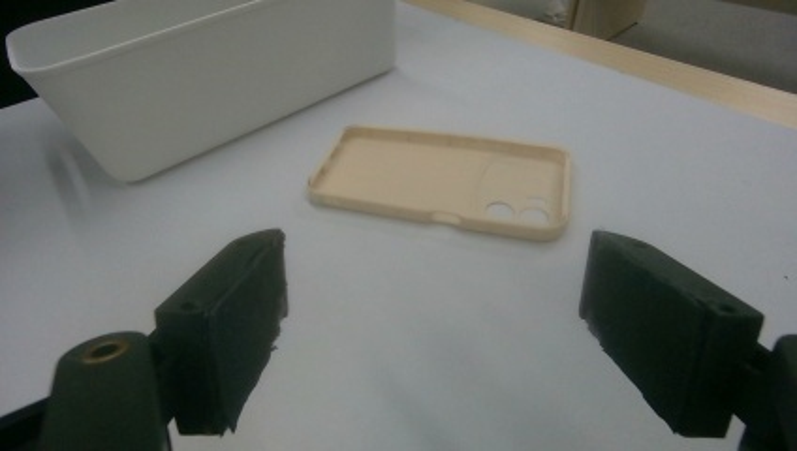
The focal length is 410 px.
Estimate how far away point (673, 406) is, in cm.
7.0
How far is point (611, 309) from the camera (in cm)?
8.6
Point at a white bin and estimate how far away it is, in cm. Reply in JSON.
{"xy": [162, 76], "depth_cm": 27.0}
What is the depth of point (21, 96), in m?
0.428
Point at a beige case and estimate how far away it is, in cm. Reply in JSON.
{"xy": [476, 183], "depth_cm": 27.6}
